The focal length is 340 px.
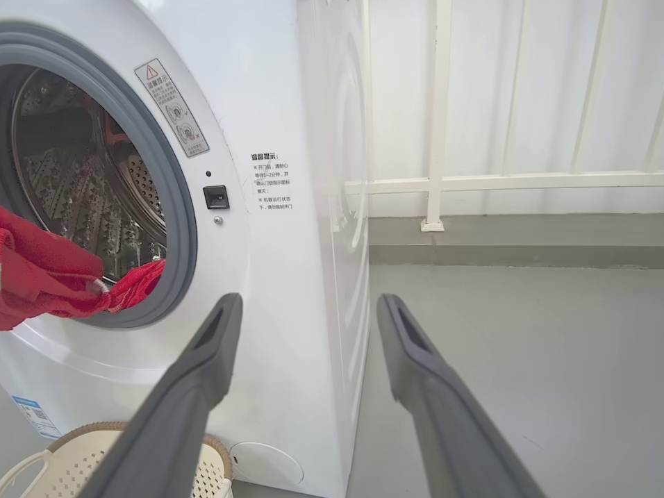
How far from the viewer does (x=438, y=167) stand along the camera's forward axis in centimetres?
117.9

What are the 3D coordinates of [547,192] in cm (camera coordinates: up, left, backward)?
(19.1, -73.5, -125.2)

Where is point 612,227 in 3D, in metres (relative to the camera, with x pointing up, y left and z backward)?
(0.066, -0.883, -1.152)

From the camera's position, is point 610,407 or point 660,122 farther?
point 660,122

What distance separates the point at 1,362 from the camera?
476 millimetres

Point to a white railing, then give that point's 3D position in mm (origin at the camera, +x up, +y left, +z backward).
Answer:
[515, 180], at (218, -580, -1160)

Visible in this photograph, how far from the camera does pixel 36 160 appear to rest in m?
0.503

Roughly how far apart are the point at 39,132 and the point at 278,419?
0.607 m

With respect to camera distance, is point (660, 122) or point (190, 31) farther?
point (660, 122)

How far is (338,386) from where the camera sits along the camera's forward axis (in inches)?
15.42

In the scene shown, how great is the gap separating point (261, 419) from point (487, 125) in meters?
1.119

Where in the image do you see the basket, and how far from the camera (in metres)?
(63,450), 0.434 metres

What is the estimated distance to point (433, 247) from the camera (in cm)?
114.0

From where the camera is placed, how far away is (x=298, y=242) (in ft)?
0.981

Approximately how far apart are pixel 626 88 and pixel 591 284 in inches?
22.23

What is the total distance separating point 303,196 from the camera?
282 mm

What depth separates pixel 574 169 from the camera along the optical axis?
3.701ft

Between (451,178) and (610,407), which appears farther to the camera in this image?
(451,178)

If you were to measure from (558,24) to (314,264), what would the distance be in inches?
45.22
